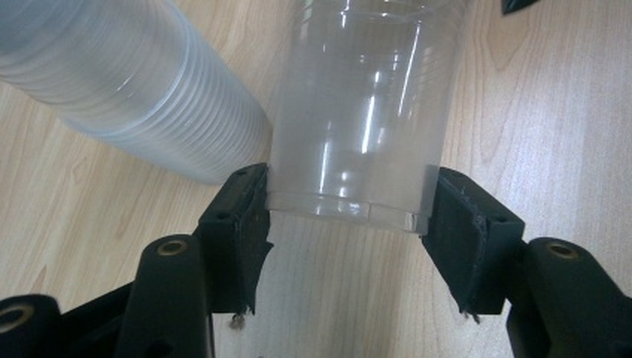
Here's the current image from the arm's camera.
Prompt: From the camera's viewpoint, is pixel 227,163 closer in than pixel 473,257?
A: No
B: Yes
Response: A

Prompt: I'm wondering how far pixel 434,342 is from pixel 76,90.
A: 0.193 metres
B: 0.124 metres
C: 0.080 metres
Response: A

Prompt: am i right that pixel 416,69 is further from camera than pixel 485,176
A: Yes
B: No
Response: B

